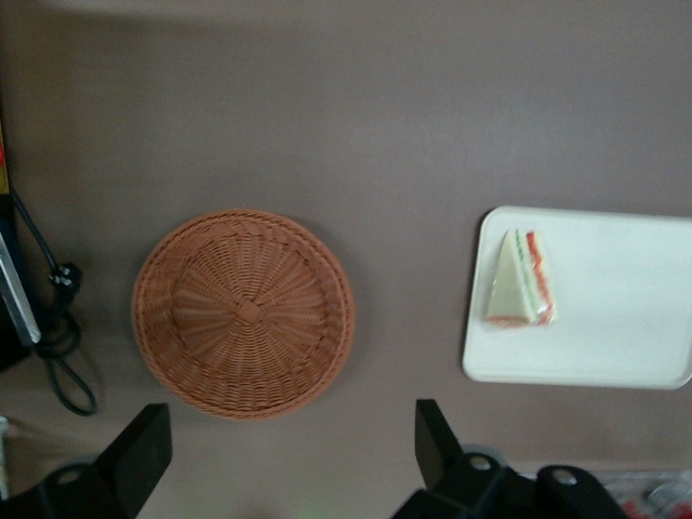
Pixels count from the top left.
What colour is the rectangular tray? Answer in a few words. White
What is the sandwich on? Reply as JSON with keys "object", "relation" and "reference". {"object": "sandwich", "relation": "on", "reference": "tray"}
What's the straight distance from the basket at (244, 313) over to the tray at (616, 346)? Roughly is fine. 0.57 m or so.
What is the depth value of the tray at (616, 346)? Roughly is fine. Roughly 0.65 m from the viewpoint.
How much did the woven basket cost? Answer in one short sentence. The photo can't show what the basket cost.
